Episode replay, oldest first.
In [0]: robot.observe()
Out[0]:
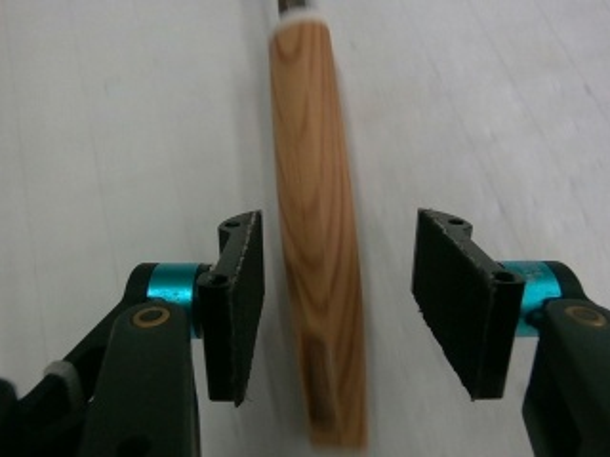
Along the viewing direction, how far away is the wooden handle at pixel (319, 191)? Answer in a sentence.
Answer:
It's roughly 109 millimetres from the lens.
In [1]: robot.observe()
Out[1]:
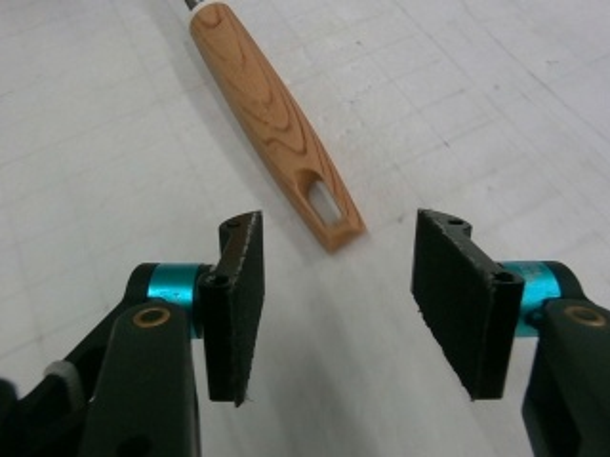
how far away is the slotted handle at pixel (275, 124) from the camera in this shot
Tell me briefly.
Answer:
151 millimetres from the camera.
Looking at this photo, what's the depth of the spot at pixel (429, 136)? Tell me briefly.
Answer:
Somewhere near 170 millimetres.
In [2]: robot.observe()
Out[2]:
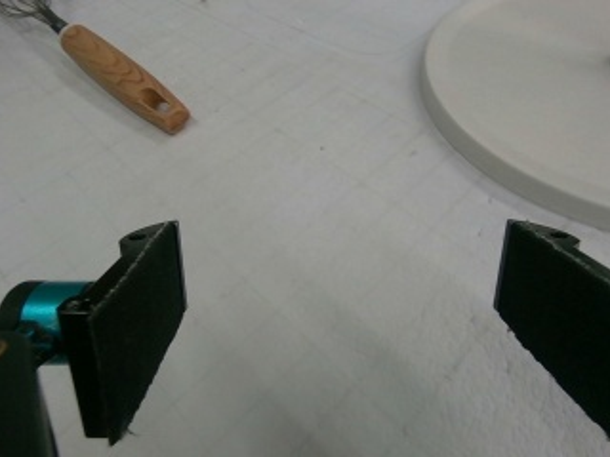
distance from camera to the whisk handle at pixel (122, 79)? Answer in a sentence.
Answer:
I'd say 229 millimetres.
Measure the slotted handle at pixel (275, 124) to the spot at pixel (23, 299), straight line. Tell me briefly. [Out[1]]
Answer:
Around 109 millimetres, point to point.
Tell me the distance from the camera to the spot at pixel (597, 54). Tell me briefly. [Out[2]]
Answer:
Around 222 millimetres.
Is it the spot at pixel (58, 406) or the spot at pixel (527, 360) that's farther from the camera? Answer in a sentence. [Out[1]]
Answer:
The spot at pixel (527, 360) lies farther out.
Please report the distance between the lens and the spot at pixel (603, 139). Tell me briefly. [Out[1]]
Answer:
168 millimetres or so.
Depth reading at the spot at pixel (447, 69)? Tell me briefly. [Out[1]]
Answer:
Roughly 186 millimetres.
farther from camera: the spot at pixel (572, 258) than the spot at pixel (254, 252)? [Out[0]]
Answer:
yes
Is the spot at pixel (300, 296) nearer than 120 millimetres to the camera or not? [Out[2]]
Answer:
no
